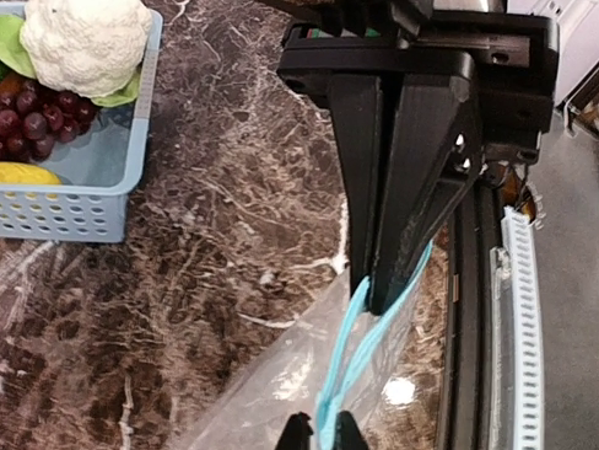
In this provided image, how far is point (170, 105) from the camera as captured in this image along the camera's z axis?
15.54 inches

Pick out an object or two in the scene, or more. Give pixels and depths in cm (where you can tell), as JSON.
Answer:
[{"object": "zipper", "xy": [338, 359]}, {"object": "cauliflower", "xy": [86, 26], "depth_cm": 25.4}, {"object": "bag", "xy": [254, 419], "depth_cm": 27.5}]

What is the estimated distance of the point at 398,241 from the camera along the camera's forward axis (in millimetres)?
129

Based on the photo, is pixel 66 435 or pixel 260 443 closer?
pixel 66 435

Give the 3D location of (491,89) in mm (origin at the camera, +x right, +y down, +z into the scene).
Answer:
(69, -49, 136)

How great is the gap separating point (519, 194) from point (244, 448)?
1.444 feet

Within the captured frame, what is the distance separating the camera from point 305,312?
0.33 m

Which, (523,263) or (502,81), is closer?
(502,81)

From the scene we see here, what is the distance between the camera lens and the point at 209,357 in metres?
0.29

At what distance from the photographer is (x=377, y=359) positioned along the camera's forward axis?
1.060 ft

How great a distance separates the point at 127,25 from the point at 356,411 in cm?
33.8

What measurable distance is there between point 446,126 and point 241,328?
235 mm

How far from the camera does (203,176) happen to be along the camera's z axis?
14.35 inches

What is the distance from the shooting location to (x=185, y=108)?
0.40 metres

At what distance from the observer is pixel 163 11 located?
1.542ft

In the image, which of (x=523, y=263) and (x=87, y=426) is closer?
(x=87, y=426)

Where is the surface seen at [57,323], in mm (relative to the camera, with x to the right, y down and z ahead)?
(-173, 72, 262)

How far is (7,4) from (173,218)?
263 millimetres
